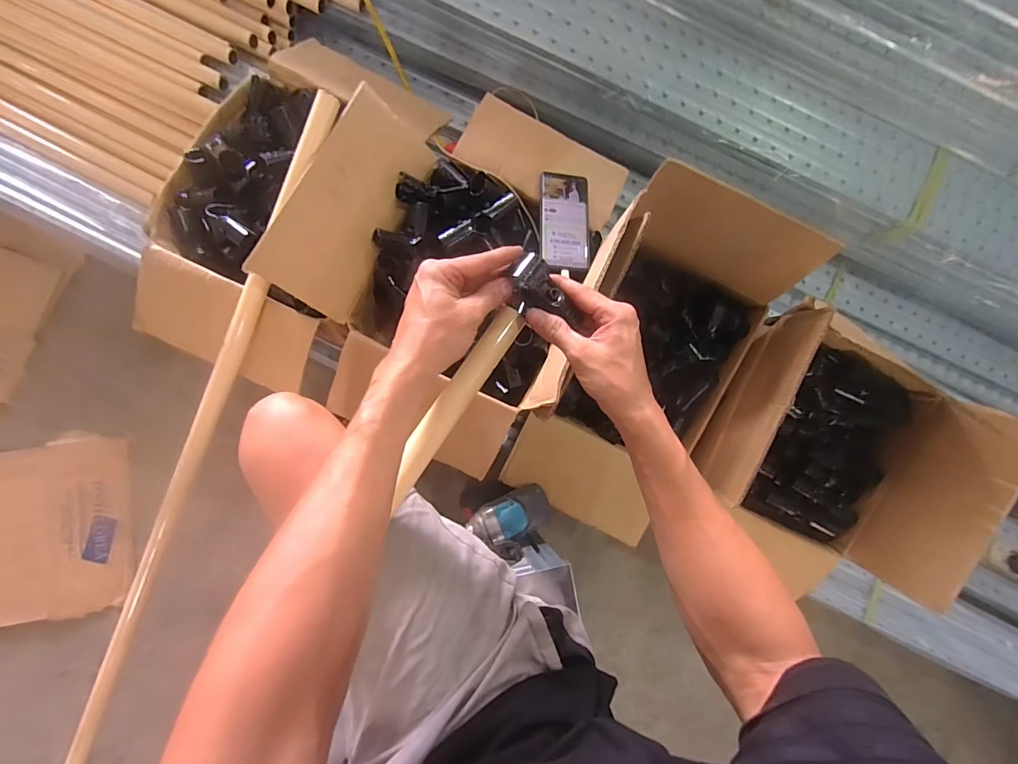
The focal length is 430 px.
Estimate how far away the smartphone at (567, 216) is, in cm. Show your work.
Edges: (564, 174), (567, 272)
Physical span across the line of sight: about 14.9 cm
Span in the image = sqrt((567 - 564)^2 + (272 - 174)^2) = 98 px
Depth = focal length * physical span / span in the image = 430 * 14.9 / 98 = 65.4 cm
